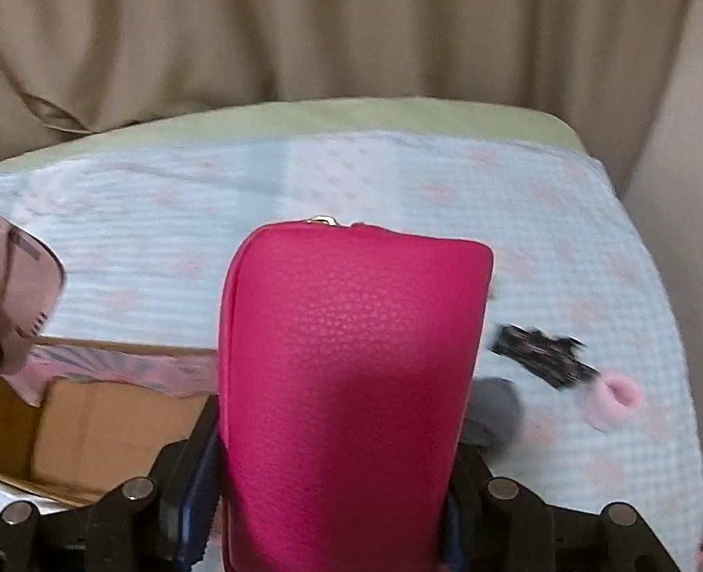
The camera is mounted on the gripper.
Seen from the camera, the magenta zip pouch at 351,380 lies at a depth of 8 cm.
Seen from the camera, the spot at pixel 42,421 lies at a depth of 41 cm.
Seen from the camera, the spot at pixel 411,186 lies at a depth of 59 cm.
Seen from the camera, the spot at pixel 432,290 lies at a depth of 8 cm.
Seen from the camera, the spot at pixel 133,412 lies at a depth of 41 cm.
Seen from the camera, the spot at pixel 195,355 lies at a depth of 37 cm.
